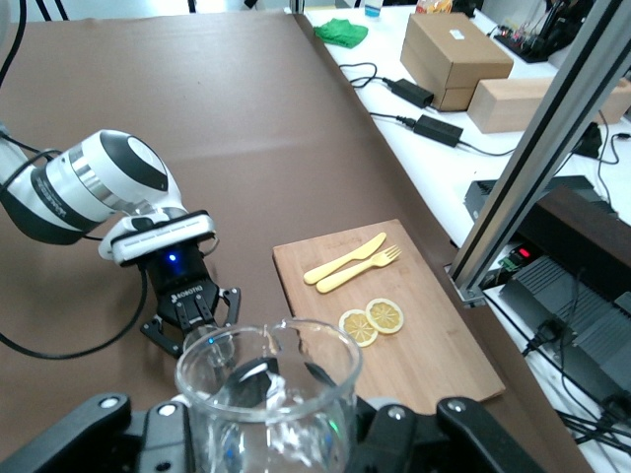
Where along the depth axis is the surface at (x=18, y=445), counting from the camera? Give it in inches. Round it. 18 in
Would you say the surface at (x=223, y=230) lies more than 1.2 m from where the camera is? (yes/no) no
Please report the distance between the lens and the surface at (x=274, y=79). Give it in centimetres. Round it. 104 cm
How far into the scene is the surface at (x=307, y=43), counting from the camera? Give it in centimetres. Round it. 118 cm
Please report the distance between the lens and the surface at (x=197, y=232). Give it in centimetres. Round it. 45 cm
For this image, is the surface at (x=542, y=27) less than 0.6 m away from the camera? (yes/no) no
